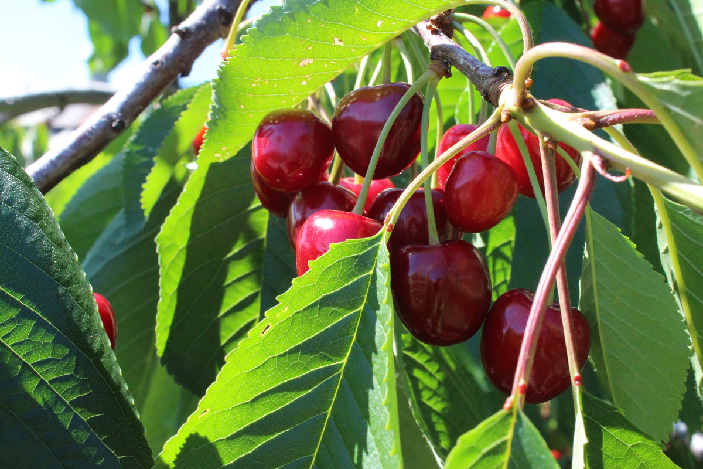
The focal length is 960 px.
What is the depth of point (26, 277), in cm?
18.1
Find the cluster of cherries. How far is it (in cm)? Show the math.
Position in the image: (416, 263)
Opposite edges: (275, 111), (582, 364)
Size in the image = √((582 − 275)² + (364 − 111)²) = 398 px
True size ≈ 8.3 cm
Depth = focal length × true size / size in the image = 960 × 8.3 / 398 = 20.0 cm
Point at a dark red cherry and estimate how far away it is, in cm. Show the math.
Position in the image: (545, 352)
Opposite edges: (486, 318), (579, 370)
Size in the image = √((579 − 486)² + (370 − 318)²) = 107 px
True size ≈ 2.1 cm
Depth = focal length × true size / size in the image = 960 × 2.1 / 107 = 18.8 cm
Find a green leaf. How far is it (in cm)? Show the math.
Position in the image: (208, 271)
Opposite edges: (190, 390), (245, 149)
Size in the image = √((245 − 190)² + (390 − 149)²) = 247 px
True size ≈ 6.8 cm
Depth = focal length × true size / size in the image = 960 × 6.8 / 247 = 26.4 cm
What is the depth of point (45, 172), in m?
0.256
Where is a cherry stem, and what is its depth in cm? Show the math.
Position in the image: (562, 271)
Opposite edges: (541, 136), (575, 391)
Size in the image = √((575 − 541)² + (391 − 136)²) = 257 px
True size ≈ 4.8 cm
Depth = focal length × true size / size in the image = 960 × 4.8 / 257 = 17.9 cm
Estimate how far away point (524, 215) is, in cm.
26.7
